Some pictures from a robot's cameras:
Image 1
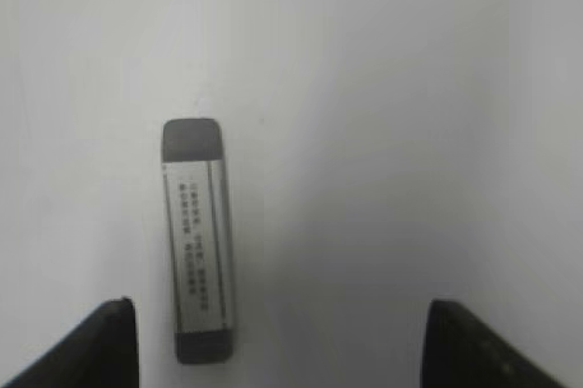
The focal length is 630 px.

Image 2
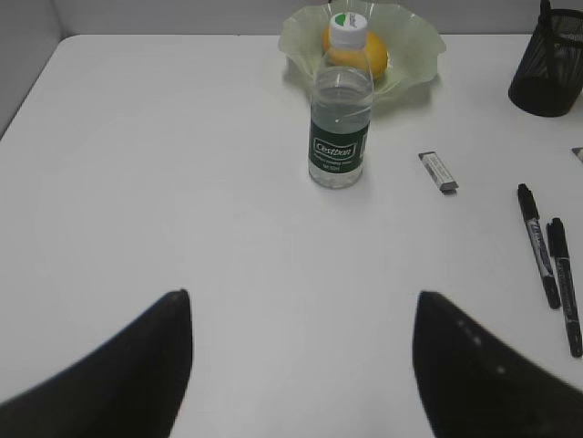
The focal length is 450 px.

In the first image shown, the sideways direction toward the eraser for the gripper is left.
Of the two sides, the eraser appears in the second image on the right.
